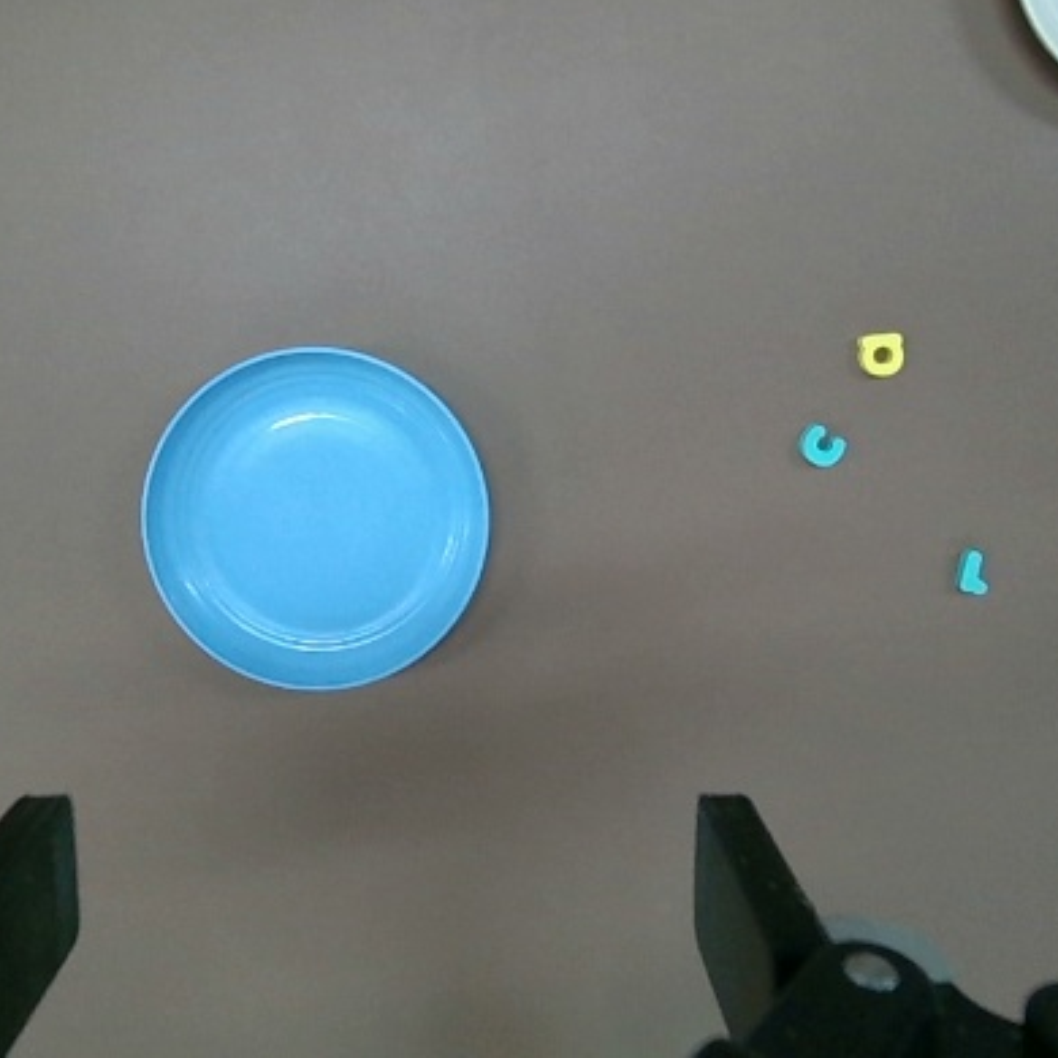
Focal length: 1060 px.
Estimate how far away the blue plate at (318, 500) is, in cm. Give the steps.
True size ≈ 19.5 cm
Edges: (145, 518), (486, 518)
Apparent size = 486 - 145 = 341 px
Depth = focal length · true size / apparent size = 1060 · 19.5 / 341 = 60.6 cm
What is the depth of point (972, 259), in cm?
61.9
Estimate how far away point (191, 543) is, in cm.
61.2
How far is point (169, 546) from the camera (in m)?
0.607
